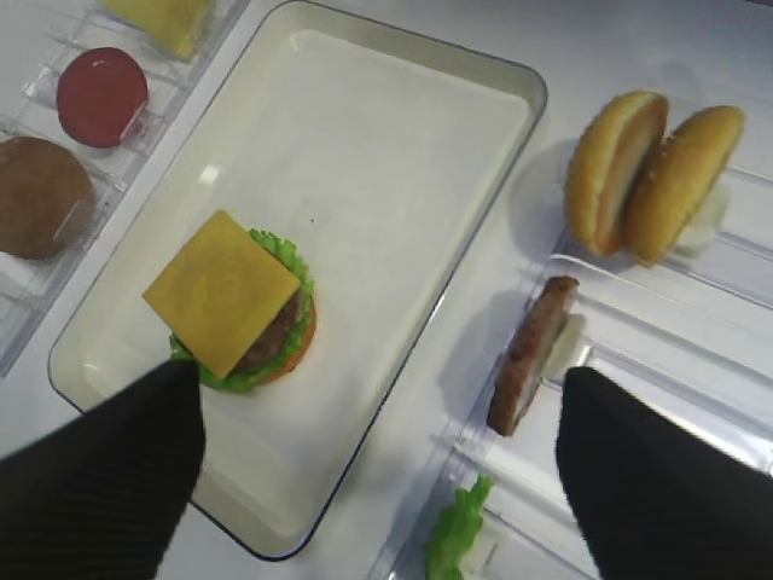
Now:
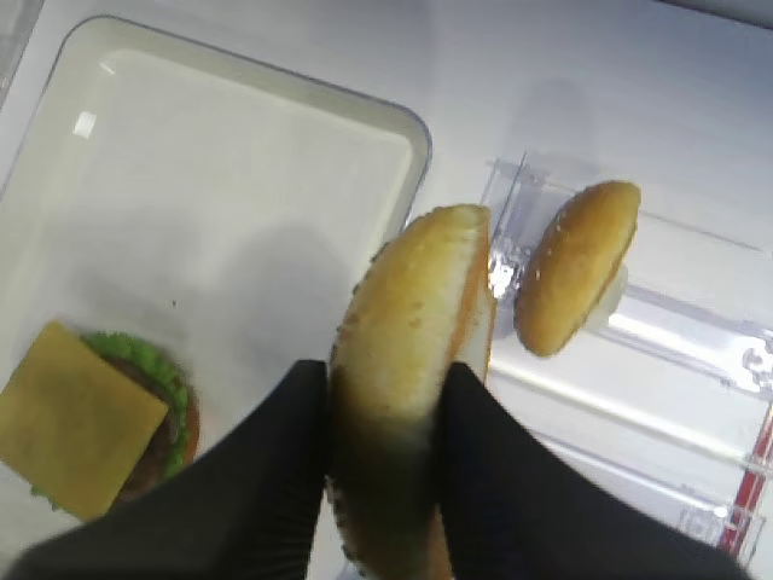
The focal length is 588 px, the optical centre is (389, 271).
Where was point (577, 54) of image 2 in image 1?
[691, 37]
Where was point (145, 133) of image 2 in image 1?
[312, 92]
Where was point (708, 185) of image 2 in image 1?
out of view
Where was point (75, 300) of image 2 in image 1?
[235, 214]
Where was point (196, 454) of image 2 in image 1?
[310, 346]
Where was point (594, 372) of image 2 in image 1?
[686, 306]
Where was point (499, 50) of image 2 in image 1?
[619, 33]
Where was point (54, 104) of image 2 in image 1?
[248, 65]
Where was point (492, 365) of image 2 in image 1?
[586, 293]
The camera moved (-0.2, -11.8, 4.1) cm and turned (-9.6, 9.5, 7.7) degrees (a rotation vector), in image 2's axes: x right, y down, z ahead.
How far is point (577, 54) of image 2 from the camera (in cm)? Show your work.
Same point in image 1: (691, 37)
Lens distortion: small
Corrected for the turn = (691, 37) rotated by (9.6, -9.5, -7.7) degrees = (557, -100)
Shift in y = -100 - 54 = -154 px
Pixels from centre = -100 - 271 = -371 px
Depth = (focal length * move down - pixels from centre * move ahead) / shift = (588 * (-11.8) - (-371) * 4.1) / (-154) = (-6938.4 - (-1521.1)) / (-154) = -5417.3 / (-154) = 35.2 cm
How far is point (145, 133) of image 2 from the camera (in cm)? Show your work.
Same point in image 1: (312, 92)
Lens distortion: small
Corrected for the turn = (312, 92) rotated by (9.6, -9.5, -7.7) degrees = (167, -12)
Shift in y = -12 - 133 = -145 px
Pixels from centre = -12 - 271 = -283 px
Depth = (focal length * move down - pixels from centre * move ahead) / shift = (588 * (-11.8) - (-283) * 4.1) / (-145) = (-6938.4 - (-1160.3)) / (-145) = -5778.1 / (-145) = 39.8 cm
